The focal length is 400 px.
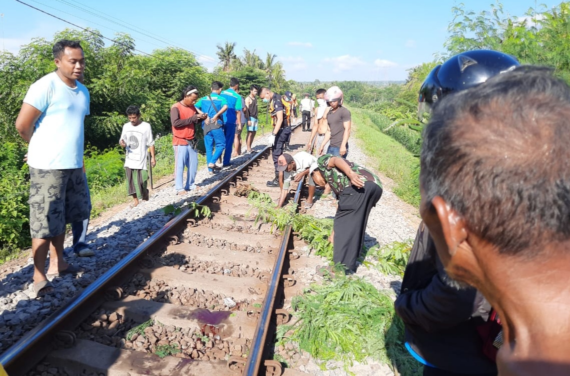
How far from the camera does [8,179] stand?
27.6 feet

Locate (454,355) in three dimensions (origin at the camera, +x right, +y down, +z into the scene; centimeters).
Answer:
(73, 72, 173)

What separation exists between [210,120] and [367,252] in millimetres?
5702

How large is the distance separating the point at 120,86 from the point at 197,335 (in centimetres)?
2328

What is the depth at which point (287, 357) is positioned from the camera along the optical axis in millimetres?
3148

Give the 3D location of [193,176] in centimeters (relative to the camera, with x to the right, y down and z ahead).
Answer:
(-180, -22, 795)

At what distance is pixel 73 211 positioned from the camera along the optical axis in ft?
14.3

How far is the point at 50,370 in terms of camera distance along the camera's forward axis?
278cm

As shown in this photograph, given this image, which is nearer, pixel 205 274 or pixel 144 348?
pixel 144 348

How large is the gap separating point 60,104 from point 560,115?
4.19 metres

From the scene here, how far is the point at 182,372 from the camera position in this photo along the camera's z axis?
2830mm

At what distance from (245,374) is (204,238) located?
114 inches

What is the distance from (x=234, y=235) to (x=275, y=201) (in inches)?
83.8

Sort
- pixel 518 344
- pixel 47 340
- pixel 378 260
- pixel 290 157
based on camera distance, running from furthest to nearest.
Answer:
pixel 290 157 > pixel 378 260 > pixel 47 340 > pixel 518 344

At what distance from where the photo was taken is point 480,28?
8125 mm

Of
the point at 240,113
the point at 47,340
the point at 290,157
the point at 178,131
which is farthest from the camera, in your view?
the point at 240,113

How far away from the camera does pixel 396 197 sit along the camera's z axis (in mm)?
9234

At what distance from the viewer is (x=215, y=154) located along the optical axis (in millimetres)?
9898

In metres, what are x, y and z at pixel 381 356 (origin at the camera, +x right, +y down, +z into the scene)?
(0.77, 1.35, 3.23)

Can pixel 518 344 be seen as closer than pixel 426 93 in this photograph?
Yes

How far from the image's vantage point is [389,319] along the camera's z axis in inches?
143

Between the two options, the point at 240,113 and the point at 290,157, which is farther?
the point at 240,113

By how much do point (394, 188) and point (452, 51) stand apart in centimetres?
355
